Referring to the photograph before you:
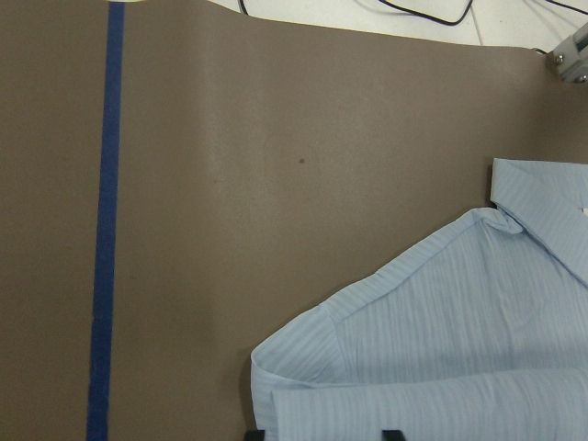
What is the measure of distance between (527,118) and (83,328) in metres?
0.363

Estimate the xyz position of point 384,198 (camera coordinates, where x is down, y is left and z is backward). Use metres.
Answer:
(-0.017, -0.062, -0.296)

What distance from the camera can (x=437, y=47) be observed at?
358mm

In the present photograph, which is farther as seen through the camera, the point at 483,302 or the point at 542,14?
the point at 542,14

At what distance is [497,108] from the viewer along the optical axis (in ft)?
1.157

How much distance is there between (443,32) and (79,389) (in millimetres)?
534

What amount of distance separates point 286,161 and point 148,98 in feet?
0.319

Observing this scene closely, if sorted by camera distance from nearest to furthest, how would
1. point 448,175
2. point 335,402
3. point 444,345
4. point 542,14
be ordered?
point 335,402 → point 444,345 → point 448,175 → point 542,14

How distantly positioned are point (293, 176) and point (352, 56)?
4.67 inches

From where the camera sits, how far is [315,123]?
0.992 feet

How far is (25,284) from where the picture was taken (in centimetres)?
22.2

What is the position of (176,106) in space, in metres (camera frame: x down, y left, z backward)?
(-0.076, 0.077, -0.279)

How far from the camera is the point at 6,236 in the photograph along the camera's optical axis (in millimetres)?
228

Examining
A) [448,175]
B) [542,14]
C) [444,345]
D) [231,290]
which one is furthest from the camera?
[542,14]

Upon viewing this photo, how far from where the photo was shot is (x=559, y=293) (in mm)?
306

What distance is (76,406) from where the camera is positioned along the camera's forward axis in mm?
210

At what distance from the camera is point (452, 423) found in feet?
0.782

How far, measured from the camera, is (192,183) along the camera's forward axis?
0.264 meters

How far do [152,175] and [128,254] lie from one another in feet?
0.166

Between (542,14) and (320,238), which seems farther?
(542,14)

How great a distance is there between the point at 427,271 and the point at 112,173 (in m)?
0.209

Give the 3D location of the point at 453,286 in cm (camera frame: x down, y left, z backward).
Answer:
(4.2, -10.6, -28.6)

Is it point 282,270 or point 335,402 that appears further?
point 282,270
